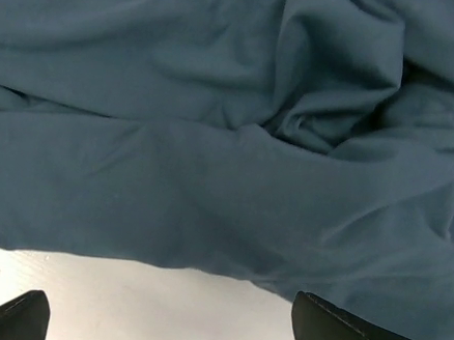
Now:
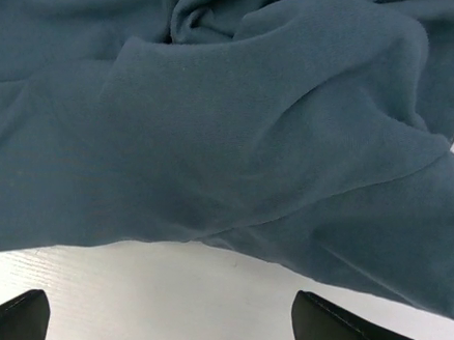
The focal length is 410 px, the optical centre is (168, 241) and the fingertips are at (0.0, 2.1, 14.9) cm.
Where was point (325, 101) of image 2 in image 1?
[393, 213]
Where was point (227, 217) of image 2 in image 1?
[288, 271]
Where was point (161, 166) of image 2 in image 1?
[249, 223]
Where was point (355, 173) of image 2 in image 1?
[400, 266]
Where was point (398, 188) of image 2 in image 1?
[427, 283]
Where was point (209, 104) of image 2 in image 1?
[309, 194]
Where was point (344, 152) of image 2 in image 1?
[397, 251]
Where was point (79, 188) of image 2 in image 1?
[166, 219]
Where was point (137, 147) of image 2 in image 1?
[234, 205]
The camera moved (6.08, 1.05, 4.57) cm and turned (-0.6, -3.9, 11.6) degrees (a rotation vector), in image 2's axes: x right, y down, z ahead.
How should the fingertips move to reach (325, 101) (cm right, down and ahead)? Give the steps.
Match in image 1: (393, 213)
Lens distortion: small
With the camera's turn undone = (393, 213) rotated by (0.6, 3.9, -11.6) degrees = (420, 158)
Disparity in x = 420 - 325 = 95 px
Pixels from centre = 420 - 168 = 252 px
Depth = (focal length · move right - pixels from centre · move ahead) / disparity = (410 · 6.08 - 252 · 4.57) / 95 = (2492.8 - 1151.64) / 95 = 1341.16 / 95 = 14.1 cm
Right of the camera = (x - centre x) · depth / focal length = (325 - 168) · 14.1 / 410 = 5.4 cm
Down from the camera = (y - centre y) · depth / focal length = (101 - 241) · 14.1 / 410 = -4.8 cm
From the fingertips = (right, down, depth) - fingertips = (5.4, -4.8, 14.1) - (0.0, 2.1, 14.9) = (5.4, -6.9, -0.8) cm
Would the fingertips close on that exact spot? no
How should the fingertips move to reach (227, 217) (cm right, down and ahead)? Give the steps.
Match in image 1: (288, 271)
Lens distortion: small
With the camera's turn undone = (288, 271) rotated by (0.6, 3.9, -11.6) degrees = (322, 239)
Disparity in x = 322 - 227 = 95 px
Pixels from centre = 322 - 168 = 154 px
Depth = (focal length · move right - pixels from centre · move ahead) / disparity = (410 · 6.08 - 154 · 4.57) / 95 = (2492.8 - 703.78) / 95 = 1789.02 / 95 = 18.8 cm
Right of the camera = (x - centre x) · depth / focal length = (227 - 168) · 18.8 / 410 = 2.7 cm
Down from the camera = (y - centre y) · depth / focal length = (217 - 241) · 18.8 / 410 = -1.1 cm
From the fingertips = (right, down, depth) - fingertips = (2.7, -1.1, 18.8) - (0.0, 2.1, 14.9) = (2.7, -3.2, 3.9) cm
Would the fingertips close on that exact spot? no
